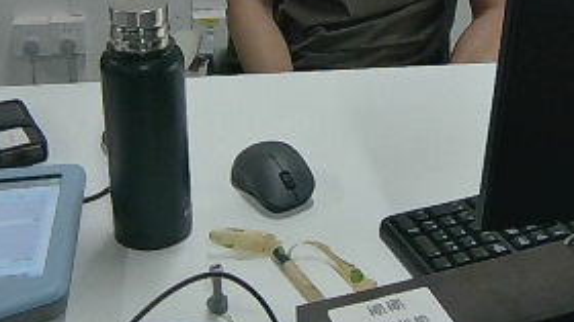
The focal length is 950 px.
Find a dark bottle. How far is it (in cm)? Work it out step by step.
Position in the image: (144, 68)
Endpoints: (105, 124), (185, 119)
Size in the image = √((185 - 105)² + (124 - 119)²) = 80 px
True size ≈ 6.7 cm
Depth = focal length × true size / size in the image = 950 × 6.7 / 80 = 79.6 cm
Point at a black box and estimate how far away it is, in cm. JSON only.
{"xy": [536, 298], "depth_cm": 70.2}
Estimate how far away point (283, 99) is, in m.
1.15
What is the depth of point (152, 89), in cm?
80.4
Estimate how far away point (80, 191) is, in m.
0.89
